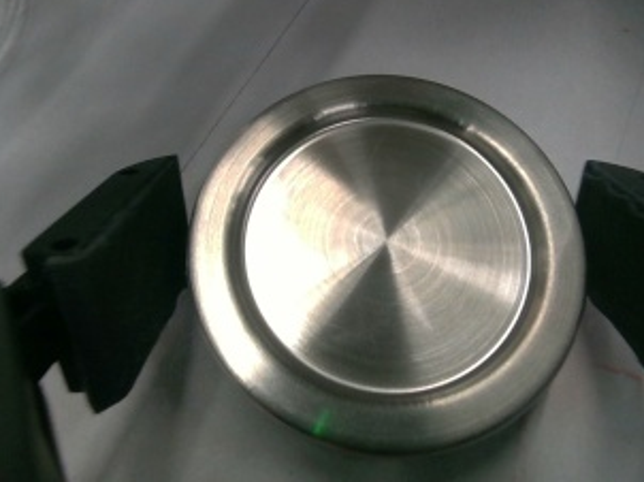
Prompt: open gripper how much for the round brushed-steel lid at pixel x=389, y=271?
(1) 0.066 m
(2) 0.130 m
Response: 1

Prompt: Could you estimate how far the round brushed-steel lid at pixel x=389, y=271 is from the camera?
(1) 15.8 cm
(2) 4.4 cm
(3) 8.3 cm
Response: 3

